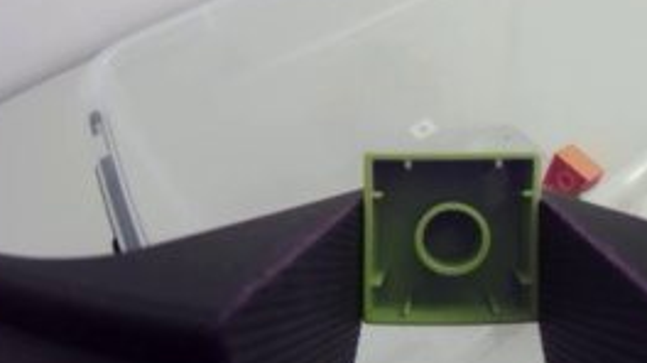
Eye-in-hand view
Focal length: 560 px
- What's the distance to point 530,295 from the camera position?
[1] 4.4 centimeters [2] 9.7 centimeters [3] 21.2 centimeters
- 2
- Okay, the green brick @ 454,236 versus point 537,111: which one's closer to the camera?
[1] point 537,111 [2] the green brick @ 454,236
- 2
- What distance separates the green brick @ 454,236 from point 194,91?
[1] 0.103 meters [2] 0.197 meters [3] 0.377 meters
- 2
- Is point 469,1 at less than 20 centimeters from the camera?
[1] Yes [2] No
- 2
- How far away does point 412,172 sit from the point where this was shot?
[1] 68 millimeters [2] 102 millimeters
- 2
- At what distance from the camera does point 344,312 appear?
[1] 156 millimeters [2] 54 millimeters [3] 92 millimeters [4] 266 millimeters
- 3
